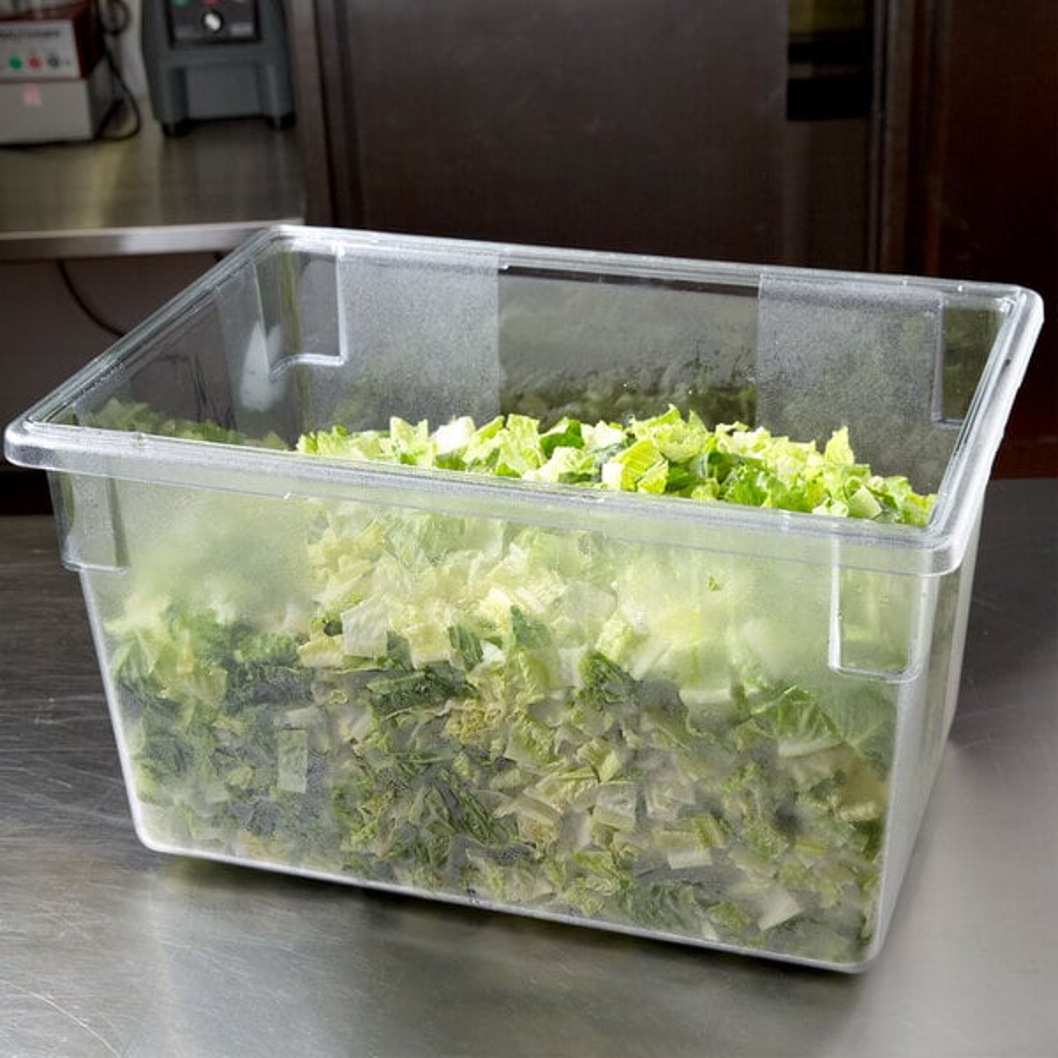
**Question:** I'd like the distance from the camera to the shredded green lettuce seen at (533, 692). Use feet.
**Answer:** The camera is separated from the shredded green lettuce seen at (533, 692) by 5.9ft.

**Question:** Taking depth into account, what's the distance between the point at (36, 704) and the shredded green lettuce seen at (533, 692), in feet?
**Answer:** Between the point at (36, 704) and the shredded green lettuce seen at (533, 692), the distance is 1.8ft.

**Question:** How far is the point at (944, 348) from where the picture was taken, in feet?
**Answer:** From the look of it, the point at (944, 348) is 6.7ft from the camera.

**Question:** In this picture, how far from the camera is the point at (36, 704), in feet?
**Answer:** From the lens, the point at (36, 704) is about 7.0ft away.

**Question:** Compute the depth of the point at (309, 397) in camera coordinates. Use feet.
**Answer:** In this image, the depth of the point at (309, 397) is roughly 7.2ft.

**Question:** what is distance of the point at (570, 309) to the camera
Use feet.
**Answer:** Relative to the camera, the point at (570, 309) sits at a depth of 7.1ft.

